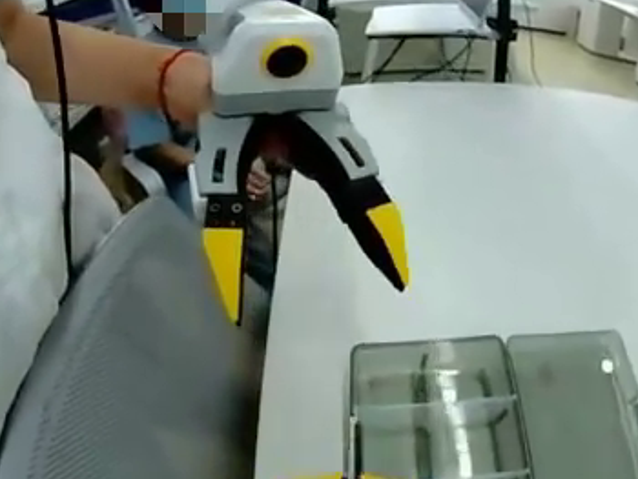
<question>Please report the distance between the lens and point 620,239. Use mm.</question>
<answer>roughly 359 mm</answer>
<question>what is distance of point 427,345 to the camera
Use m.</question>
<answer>roughly 0.262 m</answer>
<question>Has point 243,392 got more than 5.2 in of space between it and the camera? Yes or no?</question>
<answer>yes</answer>
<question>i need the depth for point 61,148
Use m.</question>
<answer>roughly 0.224 m</answer>
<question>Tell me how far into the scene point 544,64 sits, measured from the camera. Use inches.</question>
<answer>roughly 111.3 in</answer>
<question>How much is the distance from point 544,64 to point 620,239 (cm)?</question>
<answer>roughly 338.8 cm</answer>
